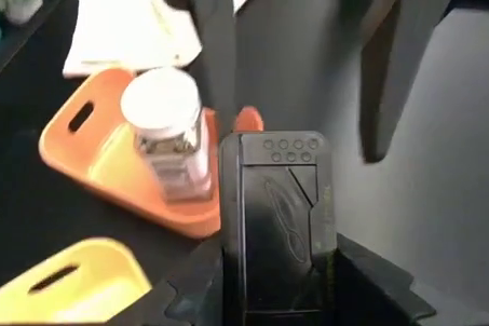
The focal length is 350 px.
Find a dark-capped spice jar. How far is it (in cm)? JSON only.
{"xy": [177, 157], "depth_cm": 24.0}
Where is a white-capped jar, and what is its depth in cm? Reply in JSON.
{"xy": [165, 128], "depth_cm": 21.4}
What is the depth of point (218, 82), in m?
0.118
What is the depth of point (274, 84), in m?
0.387
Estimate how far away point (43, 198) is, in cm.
32.6
